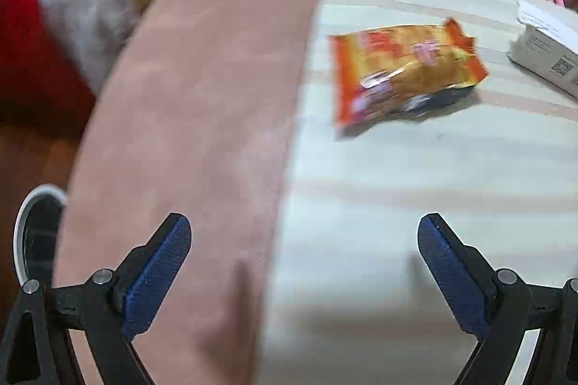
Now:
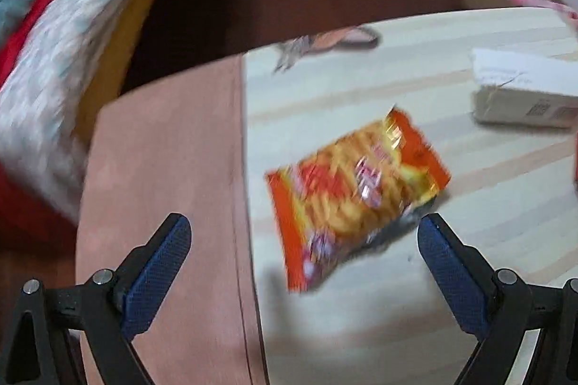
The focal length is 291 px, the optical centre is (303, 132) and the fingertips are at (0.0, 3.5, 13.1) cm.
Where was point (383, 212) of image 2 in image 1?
[431, 79]
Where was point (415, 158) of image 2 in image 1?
[466, 44]
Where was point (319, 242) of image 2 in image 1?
[374, 84]
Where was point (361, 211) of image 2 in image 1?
[416, 68]
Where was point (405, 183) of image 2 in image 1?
[454, 58]
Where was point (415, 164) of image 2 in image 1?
[465, 49]
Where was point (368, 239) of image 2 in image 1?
[411, 104]
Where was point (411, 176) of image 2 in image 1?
[460, 56]
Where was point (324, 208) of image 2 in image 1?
[382, 61]
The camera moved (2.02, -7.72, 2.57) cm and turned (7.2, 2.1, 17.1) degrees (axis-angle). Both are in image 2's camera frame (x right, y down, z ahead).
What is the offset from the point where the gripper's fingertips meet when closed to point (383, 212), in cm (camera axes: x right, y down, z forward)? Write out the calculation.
Same point in image 1: (431, 79)
Lens distortion: too large to triangulate
Depth by eye ≈ 14.8 cm
Right of the camera ≈ 4.3 cm
Down from the camera ≈ 4.3 cm
Offset = (right, down, depth) − fingertips = (4.3, 4.3, 14.8) − (0.0, 3.5, 13.1) = (4.3, 0.8, 1.7) cm
Would the fingertips close on that exact spot? maybe
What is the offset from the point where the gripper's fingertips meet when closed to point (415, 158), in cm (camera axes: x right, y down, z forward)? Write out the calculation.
Same point in image 1: (466, 44)
Lens distortion: too large to triangulate
Depth by eye ≈ 15.4 cm
Right of the camera ≈ 6.3 cm
Down from the camera ≈ 1.5 cm
Offset = (right, down, depth) − fingertips = (6.3, 1.5, 15.4) − (0.0, 3.5, 13.1) = (6.3, -2.0, 2.3) cm
Would the fingertips close on that exact spot? no
